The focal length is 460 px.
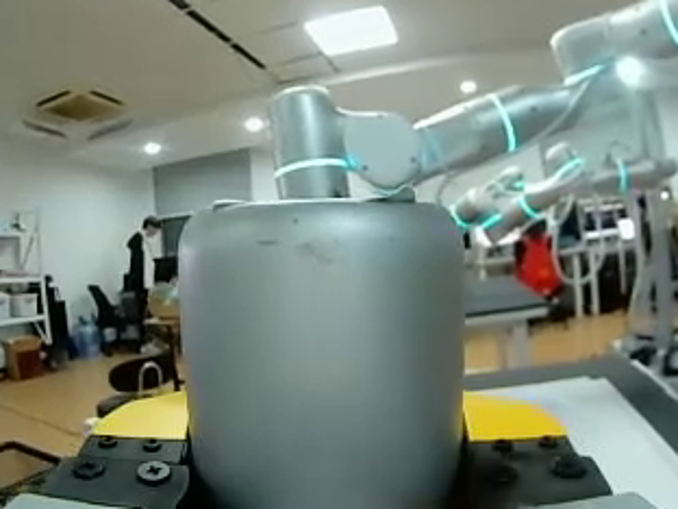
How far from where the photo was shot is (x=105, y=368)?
4154mm

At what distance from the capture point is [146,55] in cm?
303.7

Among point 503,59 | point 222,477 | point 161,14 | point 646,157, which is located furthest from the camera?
point 503,59

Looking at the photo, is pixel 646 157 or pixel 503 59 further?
pixel 503 59

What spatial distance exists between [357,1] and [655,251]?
236.4 centimetres

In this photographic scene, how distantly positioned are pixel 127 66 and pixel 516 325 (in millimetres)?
3290

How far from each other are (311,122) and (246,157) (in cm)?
515.7

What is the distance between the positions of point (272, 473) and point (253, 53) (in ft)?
12.091

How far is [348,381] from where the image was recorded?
7.0cm

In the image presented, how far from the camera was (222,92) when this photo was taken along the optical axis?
401.0 cm

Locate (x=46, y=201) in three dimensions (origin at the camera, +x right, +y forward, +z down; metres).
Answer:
(-3.391, 4.546, -0.524)

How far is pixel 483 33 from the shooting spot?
331.7 cm

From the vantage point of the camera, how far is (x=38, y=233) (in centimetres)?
431.4

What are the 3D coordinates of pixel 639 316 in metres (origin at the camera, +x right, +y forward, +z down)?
(1.349, 1.748, 0.319)

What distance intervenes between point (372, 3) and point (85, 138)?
11.750 ft

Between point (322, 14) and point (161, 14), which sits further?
point (322, 14)

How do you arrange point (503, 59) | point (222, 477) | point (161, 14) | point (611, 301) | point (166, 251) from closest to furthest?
point (222, 477) < point (161, 14) < point (503, 59) < point (611, 301) < point (166, 251)

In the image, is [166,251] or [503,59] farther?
[166,251]

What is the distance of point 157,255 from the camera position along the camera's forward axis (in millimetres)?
5633

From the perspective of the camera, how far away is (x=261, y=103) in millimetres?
4311

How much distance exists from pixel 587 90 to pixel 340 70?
11.602 ft

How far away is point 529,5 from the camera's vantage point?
9.330 feet

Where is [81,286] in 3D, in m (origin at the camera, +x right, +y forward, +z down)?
(-3.091, 4.939, 0.457)
